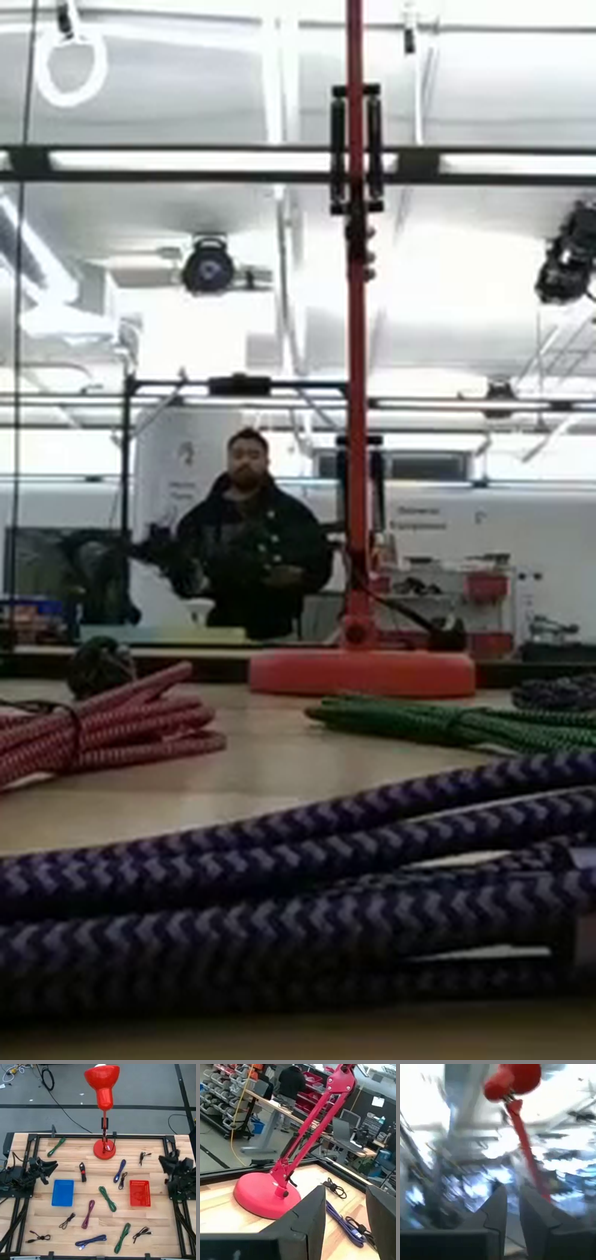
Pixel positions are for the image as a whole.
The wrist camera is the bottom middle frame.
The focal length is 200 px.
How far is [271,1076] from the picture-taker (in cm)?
311.4

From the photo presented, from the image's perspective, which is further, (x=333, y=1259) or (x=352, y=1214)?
(x=352, y=1214)

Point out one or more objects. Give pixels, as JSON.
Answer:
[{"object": "table", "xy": [345, 1214]}]

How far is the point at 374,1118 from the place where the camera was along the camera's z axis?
15.644 feet

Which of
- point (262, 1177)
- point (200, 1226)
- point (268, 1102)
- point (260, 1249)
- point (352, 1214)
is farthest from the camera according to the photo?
point (268, 1102)

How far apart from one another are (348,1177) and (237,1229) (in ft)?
1.824

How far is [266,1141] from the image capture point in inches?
127.47

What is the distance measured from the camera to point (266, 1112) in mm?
4060

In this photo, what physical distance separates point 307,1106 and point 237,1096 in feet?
8.852

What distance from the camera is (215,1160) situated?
2.384 metres

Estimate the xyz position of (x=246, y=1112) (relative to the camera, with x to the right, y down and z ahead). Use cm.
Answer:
(-76.9, -75.1, 315.2)

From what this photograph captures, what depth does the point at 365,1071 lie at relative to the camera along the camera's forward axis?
493.2 cm

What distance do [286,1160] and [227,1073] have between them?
124.83 inches

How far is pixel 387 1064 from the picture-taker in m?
4.560

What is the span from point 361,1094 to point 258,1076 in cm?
308.0

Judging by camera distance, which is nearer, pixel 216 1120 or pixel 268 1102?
pixel 268 1102

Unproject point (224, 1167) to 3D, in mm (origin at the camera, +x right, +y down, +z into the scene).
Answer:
(-789, 61, 2321)

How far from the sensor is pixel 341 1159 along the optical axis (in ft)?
7.680
